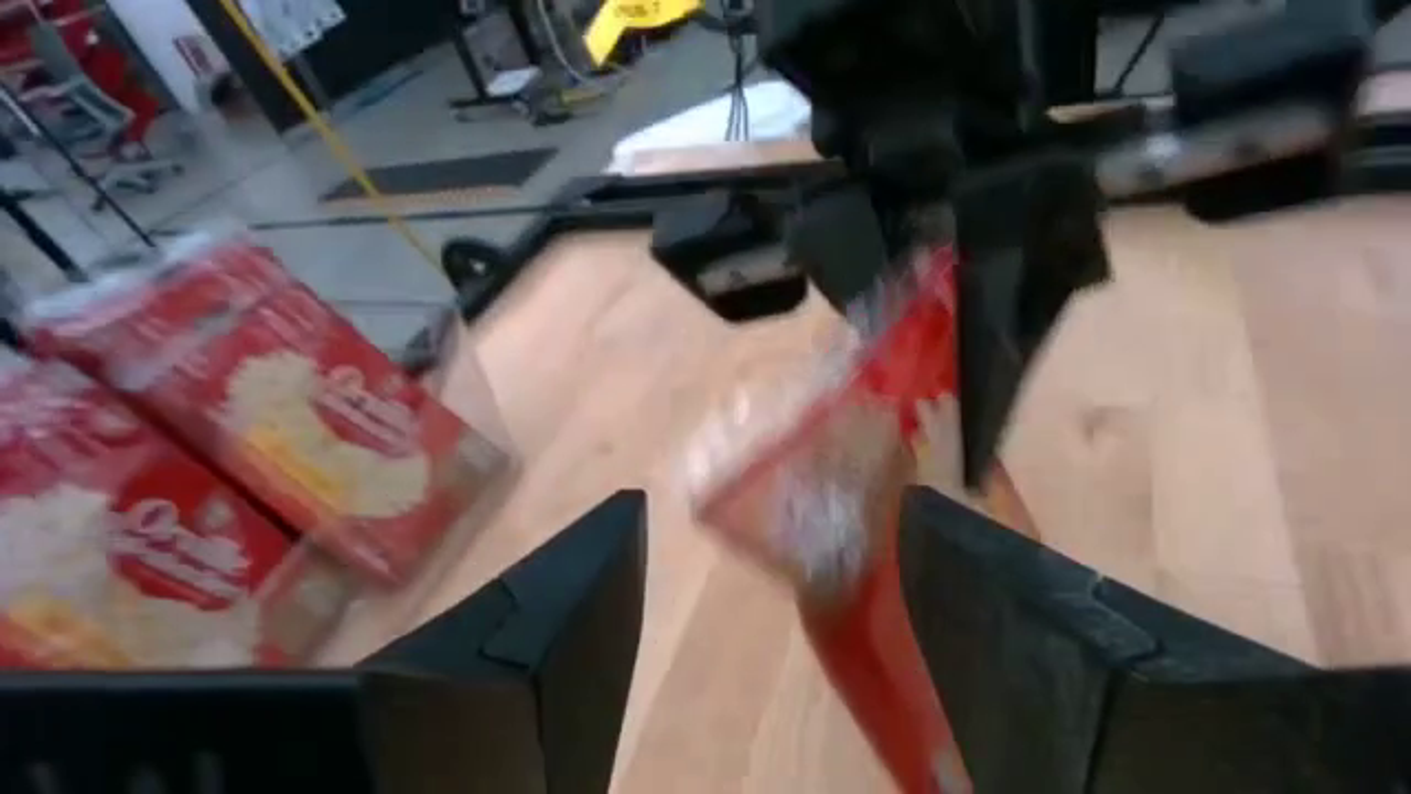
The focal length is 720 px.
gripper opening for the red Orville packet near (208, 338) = 0.105 m.
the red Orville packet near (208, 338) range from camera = 0.366 m.
